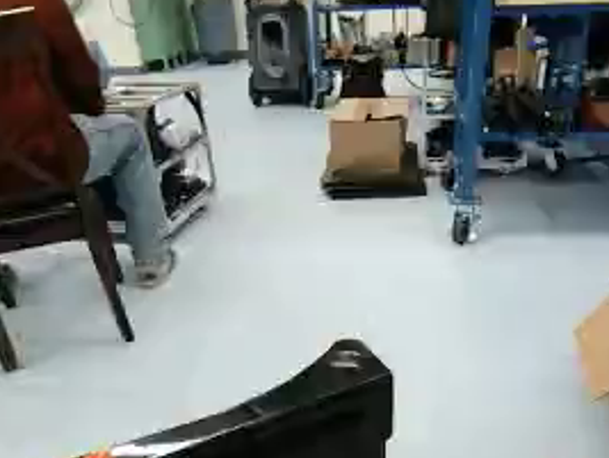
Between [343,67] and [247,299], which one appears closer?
[247,299]

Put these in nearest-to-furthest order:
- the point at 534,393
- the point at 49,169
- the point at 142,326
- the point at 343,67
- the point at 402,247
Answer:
1. the point at 534,393
2. the point at 49,169
3. the point at 142,326
4. the point at 402,247
5. the point at 343,67

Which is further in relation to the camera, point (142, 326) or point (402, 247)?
point (402, 247)

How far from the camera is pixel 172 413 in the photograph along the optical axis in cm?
140.0

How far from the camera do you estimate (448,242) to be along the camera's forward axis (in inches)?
89.26

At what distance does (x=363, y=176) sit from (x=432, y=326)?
136.0cm

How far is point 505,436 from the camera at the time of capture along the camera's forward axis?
1225 millimetres

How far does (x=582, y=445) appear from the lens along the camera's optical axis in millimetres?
1175

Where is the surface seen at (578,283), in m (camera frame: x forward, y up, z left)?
(1.887, -0.193, -0.974)

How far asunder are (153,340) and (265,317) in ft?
1.20

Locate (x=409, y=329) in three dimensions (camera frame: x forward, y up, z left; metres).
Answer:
(1.696, -0.320, -0.335)

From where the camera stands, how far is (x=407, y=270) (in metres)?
2.07

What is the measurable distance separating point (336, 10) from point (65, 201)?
3.46 metres

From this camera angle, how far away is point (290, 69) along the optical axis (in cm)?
480.7

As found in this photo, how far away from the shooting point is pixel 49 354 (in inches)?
67.47

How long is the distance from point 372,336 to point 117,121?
1.10 metres

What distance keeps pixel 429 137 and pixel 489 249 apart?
47.32 inches

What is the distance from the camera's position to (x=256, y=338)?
67.39 inches

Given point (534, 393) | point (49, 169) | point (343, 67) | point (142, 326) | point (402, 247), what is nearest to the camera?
point (534, 393)

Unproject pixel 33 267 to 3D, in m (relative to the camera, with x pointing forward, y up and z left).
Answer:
(2.326, -0.174, 1.110)

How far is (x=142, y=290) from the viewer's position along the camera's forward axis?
207.3 centimetres

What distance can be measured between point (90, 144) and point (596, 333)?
1.56 m

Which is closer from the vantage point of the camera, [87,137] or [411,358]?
[411,358]
